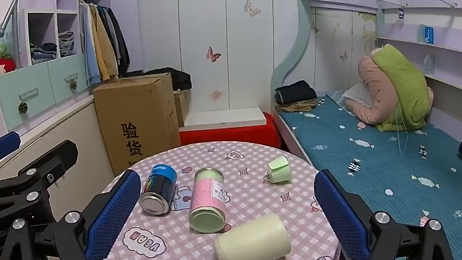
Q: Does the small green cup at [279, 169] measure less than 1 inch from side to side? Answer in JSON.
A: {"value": false}
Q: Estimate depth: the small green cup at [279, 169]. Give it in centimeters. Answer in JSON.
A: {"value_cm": 47.8}
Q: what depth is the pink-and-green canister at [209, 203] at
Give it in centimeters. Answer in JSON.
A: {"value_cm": 36.4}
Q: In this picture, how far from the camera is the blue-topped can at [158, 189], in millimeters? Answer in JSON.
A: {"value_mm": 411}
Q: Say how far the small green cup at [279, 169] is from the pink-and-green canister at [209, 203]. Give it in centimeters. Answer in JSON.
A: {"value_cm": 19.0}
